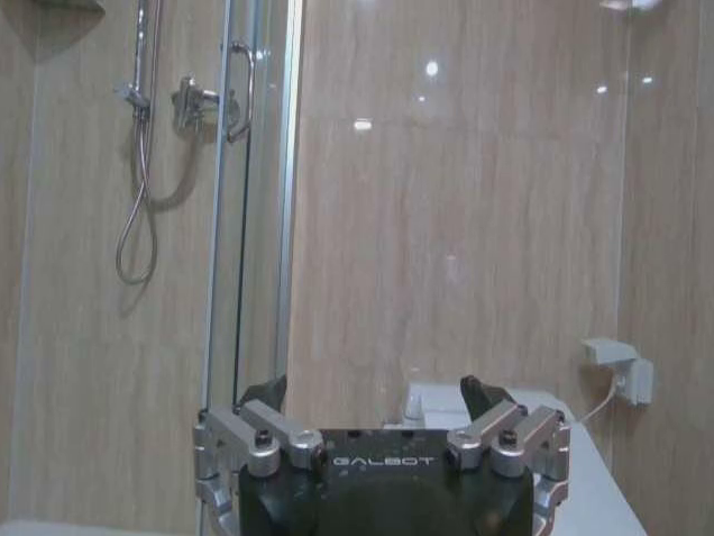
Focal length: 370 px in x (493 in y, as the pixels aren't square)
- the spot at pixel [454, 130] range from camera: 45.9 in
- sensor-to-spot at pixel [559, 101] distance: 45.7 in
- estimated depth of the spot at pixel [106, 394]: 43.9 in
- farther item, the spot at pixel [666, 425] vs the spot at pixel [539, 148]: The spot at pixel [539, 148]
